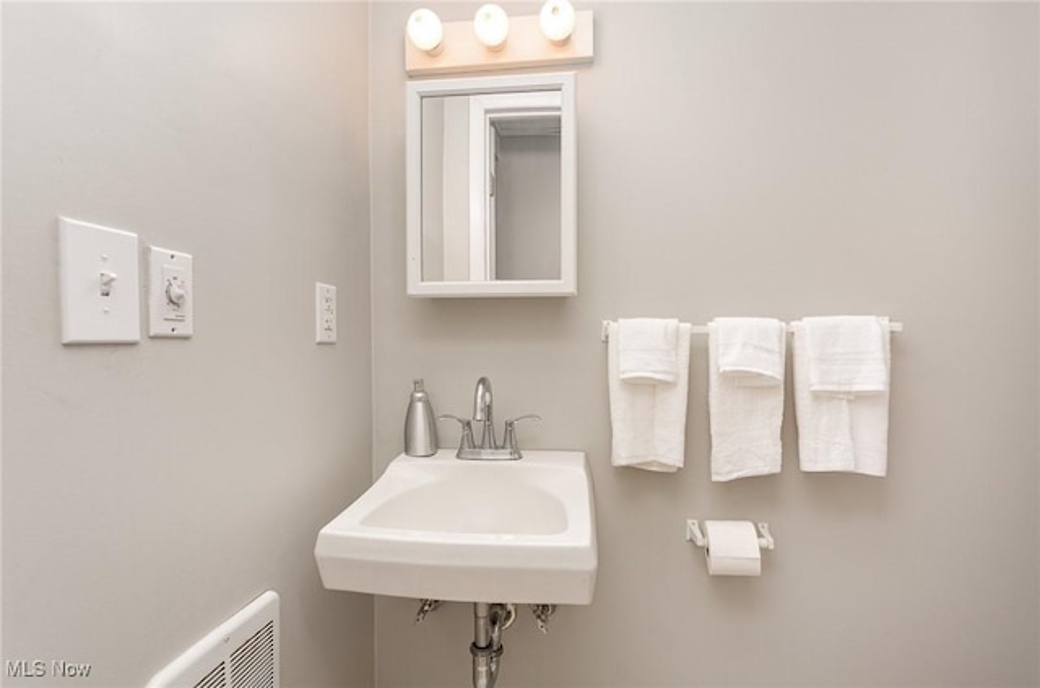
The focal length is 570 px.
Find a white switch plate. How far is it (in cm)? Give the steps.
Location: (98, 283)
Endpoints: (88, 223), (108, 342)
Size in pixels = sqrt((108 - 88)^2 + (342 - 223)^2) = 121 px
Real size: about 14.1 cm
Distance from the camera = focal length * real size / size in pixels = 570 * 14.1 / 121 = 66.4 cm
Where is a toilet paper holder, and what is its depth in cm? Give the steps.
Location: (704, 540)
Endpoints: (686, 532), (772, 537)
Size in pixels = sqrt((772 - 686)^2 + (537 - 532)^2) = 86 px
Real size: about 18.6 cm
Distance from the camera = focal length * real size / size in pixels = 570 * 18.6 / 86 = 123.3 cm
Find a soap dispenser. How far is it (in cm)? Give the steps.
Location: (420, 425)
Endpoints: (418, 379), (421, 456)
Size in pixels = sqrt((421 - 418)^2 + (456 - 379)^2) = 77 px
Real size: about 16.9 cm
Distance from the camera = focal length * real size / size in pixels = 570 * 16.9 / 77 = 125.1 cm
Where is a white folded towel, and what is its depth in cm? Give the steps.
Location: (746, 396)
Endpoints: (743, 477), (748, 317)
Size in pixels = sqrt((748 - 743)^2 + (477 - 317)^2) = 160 px
Real size: about 33.0 cm
Distance from the camera = focal length * real size / size in pixels = 570 * 33.0 / 160 = 117.6 cm
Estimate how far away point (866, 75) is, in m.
1.21
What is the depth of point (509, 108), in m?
1.22
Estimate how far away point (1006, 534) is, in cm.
118.4
